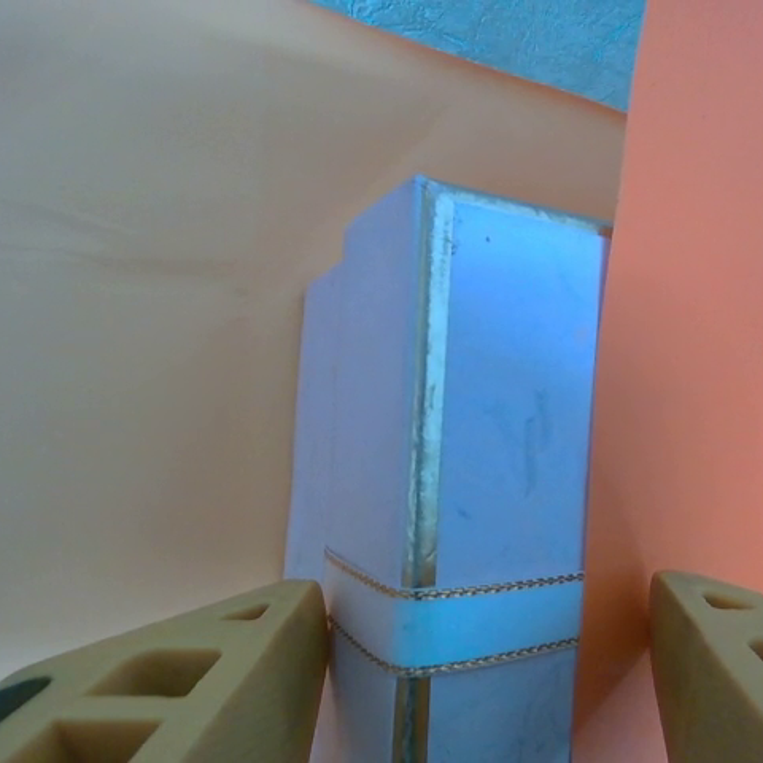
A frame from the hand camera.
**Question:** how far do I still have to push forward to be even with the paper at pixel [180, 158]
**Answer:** Roughly 63mm ahead of the tips.

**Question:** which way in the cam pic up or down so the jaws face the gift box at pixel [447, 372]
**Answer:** Shift up, then it points at the gift box.

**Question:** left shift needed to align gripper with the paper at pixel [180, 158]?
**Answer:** yes

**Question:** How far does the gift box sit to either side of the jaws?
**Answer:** 4mm to the left to line up with the gift box.

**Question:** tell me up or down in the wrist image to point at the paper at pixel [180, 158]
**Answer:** I'd say up.

